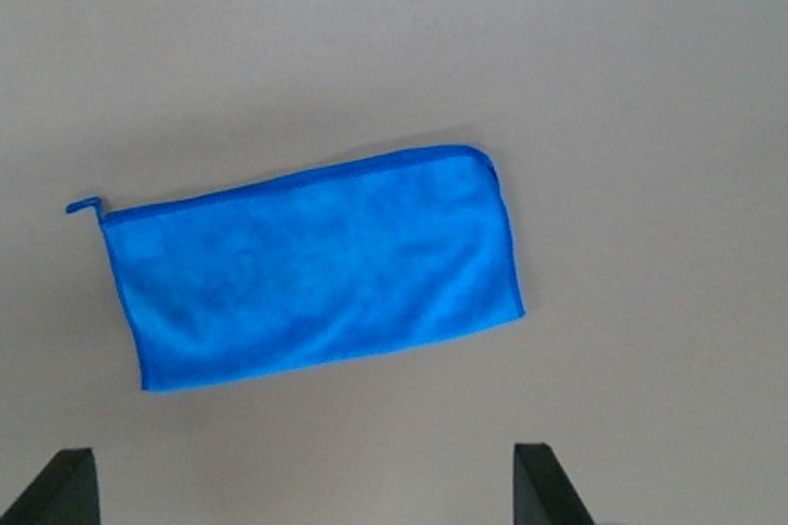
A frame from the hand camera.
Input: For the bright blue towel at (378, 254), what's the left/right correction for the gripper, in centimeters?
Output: Right by 3.3 cm.
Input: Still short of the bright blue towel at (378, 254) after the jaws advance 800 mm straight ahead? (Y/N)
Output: N.
